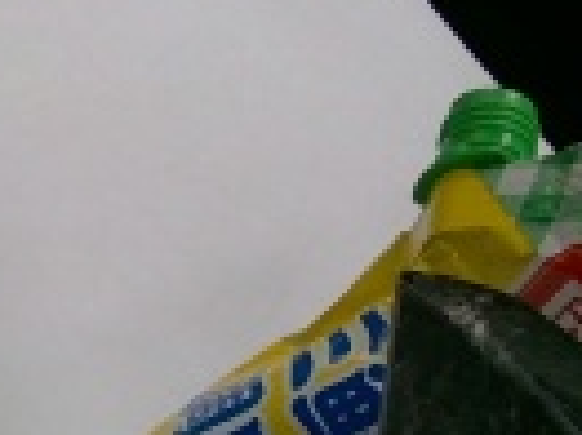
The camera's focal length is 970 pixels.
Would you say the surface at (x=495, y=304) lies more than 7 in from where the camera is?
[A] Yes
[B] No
B

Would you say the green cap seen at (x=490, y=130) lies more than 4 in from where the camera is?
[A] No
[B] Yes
B

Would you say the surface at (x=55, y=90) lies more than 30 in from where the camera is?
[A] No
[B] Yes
A

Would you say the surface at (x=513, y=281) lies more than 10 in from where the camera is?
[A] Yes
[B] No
B

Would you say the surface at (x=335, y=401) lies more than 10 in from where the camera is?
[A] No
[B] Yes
A

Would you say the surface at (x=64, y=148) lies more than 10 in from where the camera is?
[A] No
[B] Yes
B

